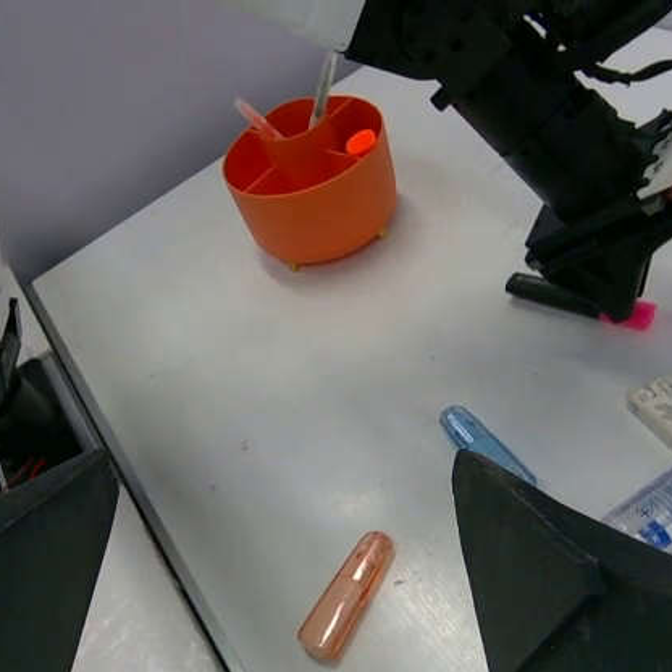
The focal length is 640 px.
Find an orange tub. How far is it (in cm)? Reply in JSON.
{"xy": [312, 201], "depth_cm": 51.7}
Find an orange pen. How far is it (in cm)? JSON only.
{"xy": [330, 625], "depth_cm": 37.5}
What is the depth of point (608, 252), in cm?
37.4
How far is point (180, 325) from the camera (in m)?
0.603
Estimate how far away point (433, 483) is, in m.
0.425
